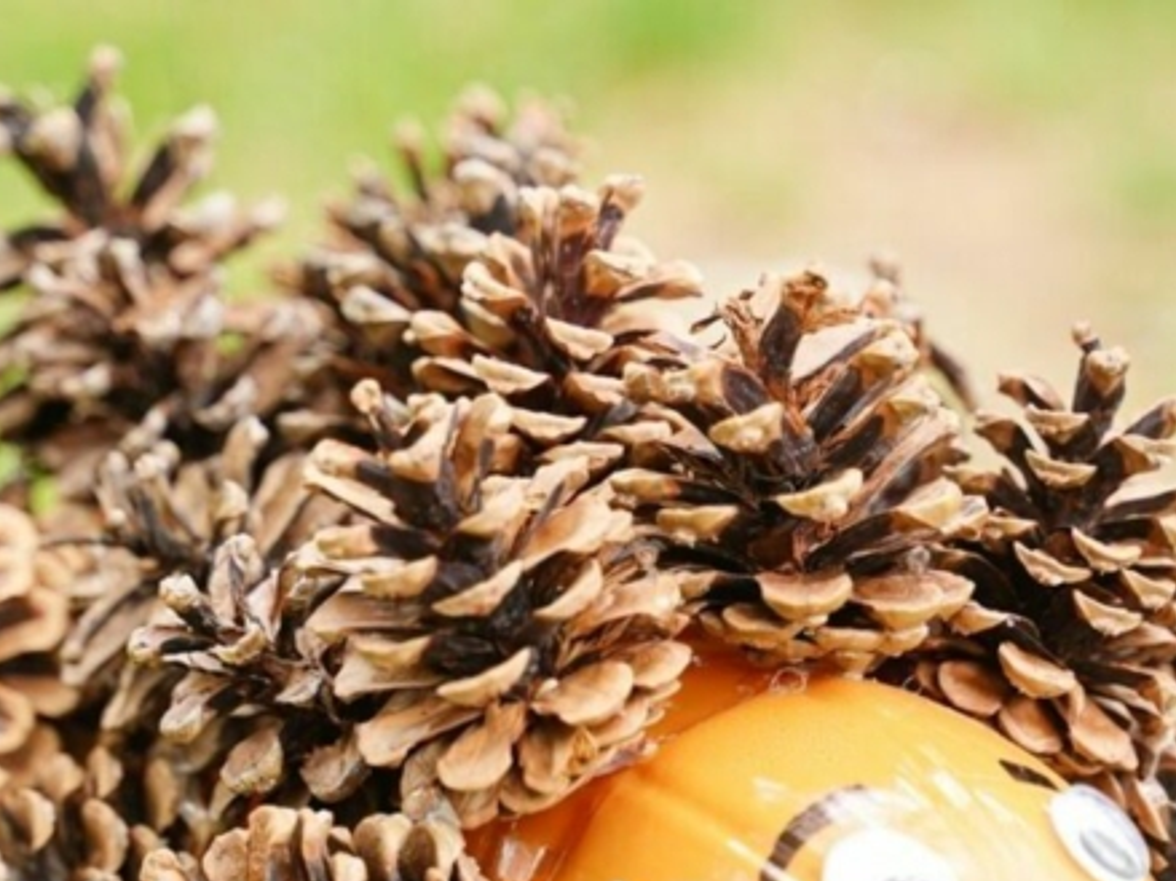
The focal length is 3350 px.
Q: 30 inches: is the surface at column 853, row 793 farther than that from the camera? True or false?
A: False
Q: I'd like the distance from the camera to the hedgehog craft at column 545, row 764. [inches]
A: Approx. 17.9 inches
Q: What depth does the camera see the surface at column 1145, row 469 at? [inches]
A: Approx. 18.9 inches
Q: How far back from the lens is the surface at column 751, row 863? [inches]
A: Approx. 17.8 inches
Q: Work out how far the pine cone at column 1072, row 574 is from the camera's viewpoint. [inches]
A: Approx. 18.8 inches
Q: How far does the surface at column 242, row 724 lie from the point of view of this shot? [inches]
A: Approx. 19.4 inches
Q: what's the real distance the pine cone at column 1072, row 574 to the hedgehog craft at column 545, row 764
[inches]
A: Approx. 3.3 inches
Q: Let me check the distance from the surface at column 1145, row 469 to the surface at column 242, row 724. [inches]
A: Approx. 5.4 inches
